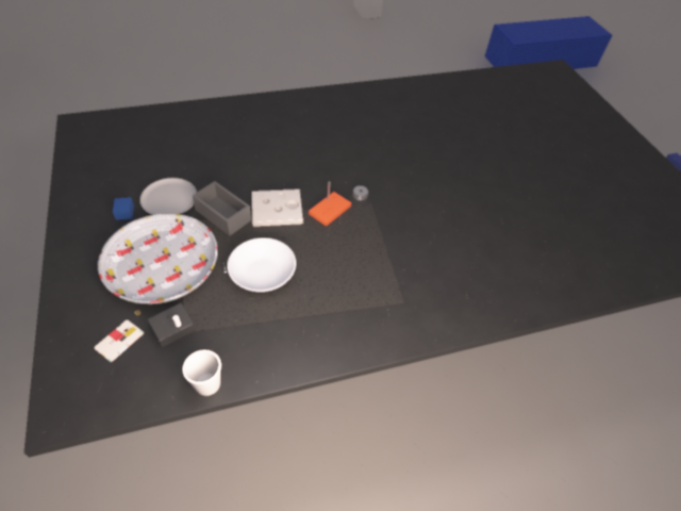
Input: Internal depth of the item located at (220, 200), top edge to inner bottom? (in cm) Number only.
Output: 4.6
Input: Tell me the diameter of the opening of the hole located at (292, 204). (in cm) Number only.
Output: 3.5
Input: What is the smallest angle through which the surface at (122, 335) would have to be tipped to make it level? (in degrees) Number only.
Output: 0
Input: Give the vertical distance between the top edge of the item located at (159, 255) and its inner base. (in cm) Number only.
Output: 2.8
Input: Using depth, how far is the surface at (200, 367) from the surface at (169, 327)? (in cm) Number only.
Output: 12.0
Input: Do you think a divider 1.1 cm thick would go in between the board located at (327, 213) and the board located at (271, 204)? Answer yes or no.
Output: Yes.
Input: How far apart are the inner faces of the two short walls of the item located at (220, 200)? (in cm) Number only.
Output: 12.1
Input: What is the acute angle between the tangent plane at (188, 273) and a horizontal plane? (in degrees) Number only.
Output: 0
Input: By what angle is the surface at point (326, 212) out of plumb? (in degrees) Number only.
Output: 89
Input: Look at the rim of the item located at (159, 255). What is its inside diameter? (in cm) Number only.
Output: 26.1
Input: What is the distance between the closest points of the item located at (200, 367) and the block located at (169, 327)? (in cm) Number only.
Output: 9.7
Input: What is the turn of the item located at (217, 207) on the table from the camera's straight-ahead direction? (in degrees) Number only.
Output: 54
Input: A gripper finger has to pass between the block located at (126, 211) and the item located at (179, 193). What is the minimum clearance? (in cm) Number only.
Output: 1.9
